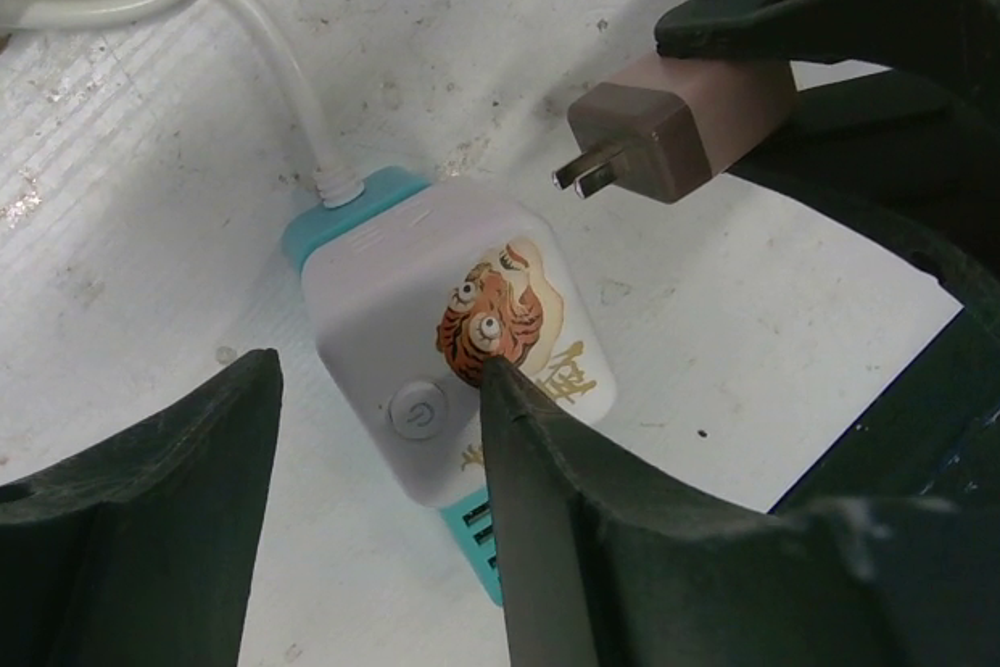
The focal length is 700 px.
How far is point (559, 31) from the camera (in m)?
0.228
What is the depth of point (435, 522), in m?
0.270
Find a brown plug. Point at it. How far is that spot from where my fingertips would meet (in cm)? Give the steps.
Where the fingertips would meet: pixel (377, 368), depth ≈ 14.9 cm
Brown plug: pixel (673, 118), depth ≈ 16.8 cm
Ahead = object depth - fingertip depth = 16.8 - 14.9 = 1.9 cm
Right of the fingertips ≈ 7.1 cm
Down from the fingertips ≈ -5.8 cm
Distance = √(ahead² + right² + down²) = √(1.9² + 7.1² + (-5.8)²) = 9.4 cm
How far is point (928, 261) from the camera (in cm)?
14.6
